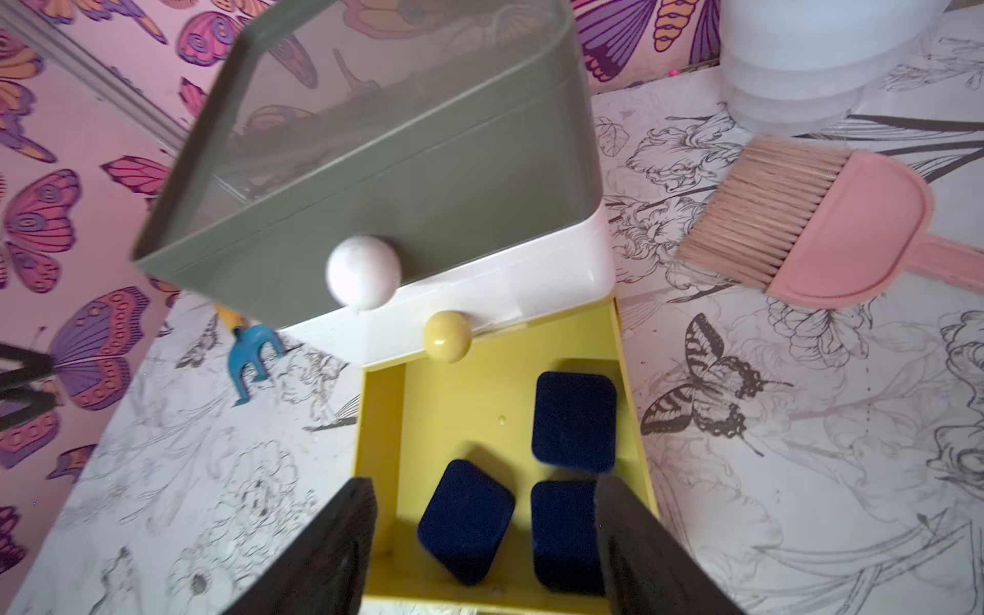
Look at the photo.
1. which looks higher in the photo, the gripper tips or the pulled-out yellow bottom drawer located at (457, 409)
In the photo, the pulled-out yellow bottom drawer located at (457, 409) appears higher than the gripper tips.
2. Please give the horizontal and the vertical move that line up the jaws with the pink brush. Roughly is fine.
234 millimeters to the right and 24 millimeters up, then it's aligned.
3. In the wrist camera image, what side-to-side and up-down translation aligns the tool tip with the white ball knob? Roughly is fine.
Move 48 millimeters to the left and 38 millimeters up to align with the white ball knob.
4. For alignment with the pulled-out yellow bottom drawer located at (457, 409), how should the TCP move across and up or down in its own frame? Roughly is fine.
The in-plane displacement from the gripper axis to the pulled-out yellow bottom drawer located at (457, 409) amounts to 24 millimeters to the left and 122 millimeters down.
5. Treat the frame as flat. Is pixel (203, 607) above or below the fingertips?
In the frame, pixel (203, 607) is below the fingertips.
